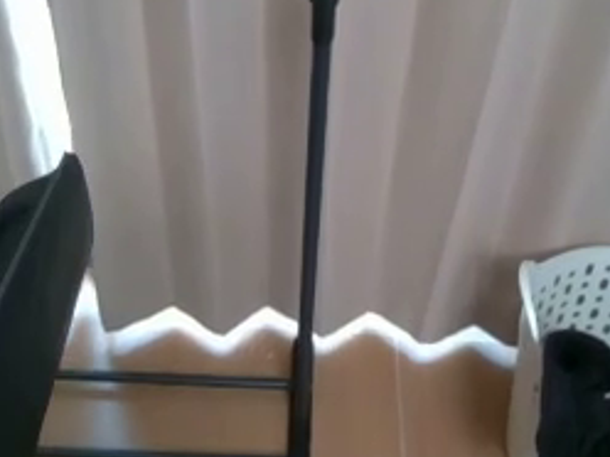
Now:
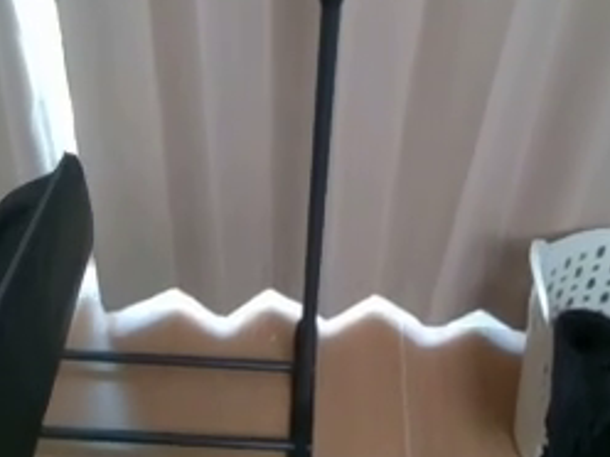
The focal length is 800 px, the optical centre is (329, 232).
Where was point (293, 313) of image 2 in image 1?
[290, 330]
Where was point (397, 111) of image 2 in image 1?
[389, 135]
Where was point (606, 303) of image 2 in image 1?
[595, 319]
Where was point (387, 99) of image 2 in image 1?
[379, 123]
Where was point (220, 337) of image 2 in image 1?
[218, 356]
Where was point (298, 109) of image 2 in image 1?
[292, 134]
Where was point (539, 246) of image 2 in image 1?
[528, 267]
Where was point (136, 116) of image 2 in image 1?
[133, 143]
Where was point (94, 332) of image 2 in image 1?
[94, 352]
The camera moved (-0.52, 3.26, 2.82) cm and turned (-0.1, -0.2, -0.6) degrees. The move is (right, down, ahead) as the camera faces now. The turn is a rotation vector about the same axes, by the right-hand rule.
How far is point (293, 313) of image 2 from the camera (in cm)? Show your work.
Match in image 1: (290, 330)
Lens distortion: small
Corrected for the turn = (290, 330) rotated by (0.1, 0.2, 0.6) degrees = (292, 328)
Disparity in y = 328 - 313 = 15 px
Pixels from centre = 328 - 232 = 96 px
Depth = (focal length * move down - pixels from centre * move ahead) / disparity = (800 * 3.26 - 96 * 2.82) / 15 = (2608 - 270.72) / 15 = 2337.28 / 15 = 155.8 cm
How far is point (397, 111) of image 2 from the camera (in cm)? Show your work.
Match in image 1: (389, 135)
Lens distortion: small
Corrected for the turn = (389, 135) rotated by (0.1, 0.2, 0.6) degrees = (393, 134)
Disparity in y = 134 - 111 = 23 px
Pixels from centre = 134 - 232 = -98 px
Depth = (focal length * move down - pixels from centre * move ahead) / disparity = (800 * 3.26 - (-98) * 2.82) / 23 = (2608 - (-276.36)) / 23 = 2884.36 / 23 = 125.4 cm
